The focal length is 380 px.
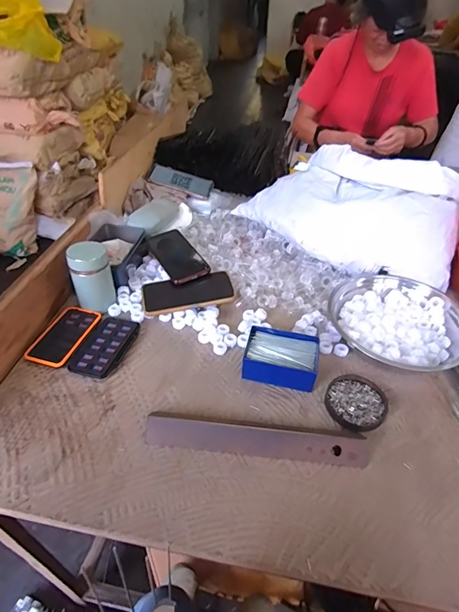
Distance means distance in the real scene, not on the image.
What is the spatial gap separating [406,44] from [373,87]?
170 mm

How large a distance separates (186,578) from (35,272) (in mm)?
757

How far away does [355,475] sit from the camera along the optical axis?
47.2cm

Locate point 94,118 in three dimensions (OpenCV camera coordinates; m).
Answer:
(-0.822, -1.140, 2.292)

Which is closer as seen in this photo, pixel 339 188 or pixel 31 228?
pixel 339 188

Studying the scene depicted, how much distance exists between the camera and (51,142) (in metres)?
1.99

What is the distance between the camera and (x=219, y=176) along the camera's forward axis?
1.02 meters

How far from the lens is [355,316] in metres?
0.64

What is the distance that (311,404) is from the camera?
21.56 inches

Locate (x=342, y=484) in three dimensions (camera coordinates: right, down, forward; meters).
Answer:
(0.139, 0.219, 0.462)

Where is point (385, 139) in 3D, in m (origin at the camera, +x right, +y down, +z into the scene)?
(0.521, -0.557, 1.261)

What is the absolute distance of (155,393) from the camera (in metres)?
0.55

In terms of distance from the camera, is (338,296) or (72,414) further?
(338,296)

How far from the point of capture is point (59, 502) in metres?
0.44

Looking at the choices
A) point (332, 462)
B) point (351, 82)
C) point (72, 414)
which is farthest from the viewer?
point (351, 82)

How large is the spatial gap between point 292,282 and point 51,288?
0.44m

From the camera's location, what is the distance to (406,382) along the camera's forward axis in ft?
1.93

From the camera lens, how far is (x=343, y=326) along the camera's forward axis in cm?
61.1

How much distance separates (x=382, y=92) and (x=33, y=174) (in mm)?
1642

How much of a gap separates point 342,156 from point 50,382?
73.1 cm

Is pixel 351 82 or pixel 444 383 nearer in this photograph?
pixel 444 383

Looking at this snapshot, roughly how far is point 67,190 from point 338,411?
2143 millimetres

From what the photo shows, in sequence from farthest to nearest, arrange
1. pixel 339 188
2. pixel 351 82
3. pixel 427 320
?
pixel 351 82 > pixel 339 188 > pixel 427 320
